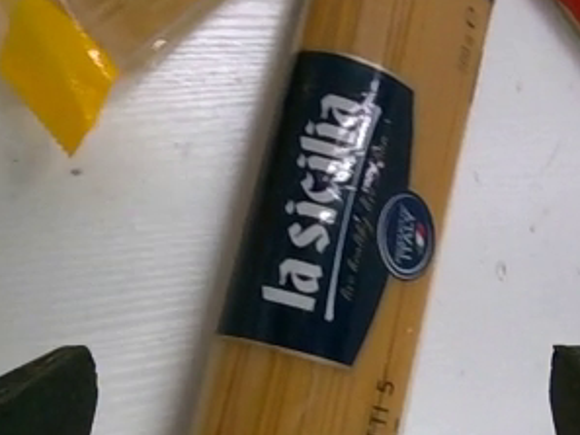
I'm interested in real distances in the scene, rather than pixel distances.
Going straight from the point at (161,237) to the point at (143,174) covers 2.1 cm.
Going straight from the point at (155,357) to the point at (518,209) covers 17.1 cm.
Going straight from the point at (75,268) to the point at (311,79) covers 10.0 cm.
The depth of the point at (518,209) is 32.9 cm.
